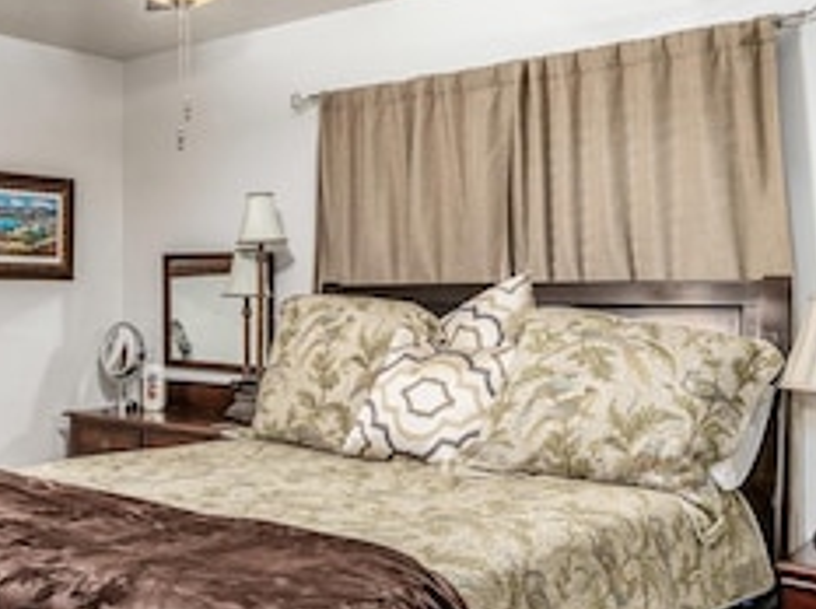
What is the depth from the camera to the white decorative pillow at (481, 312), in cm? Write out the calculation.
Opposite edges: (439, 345), (533, 284)
True size across the view ≈ 35.7 cm
Size in the image = sqrt((533 - 439)^2 + (345 - 284)^2) = 112 px
Focal length ≈ 1100 px
Depth = focal length * true size / size in the image = 1100 * 35.7 / 112 = 350.6 cm
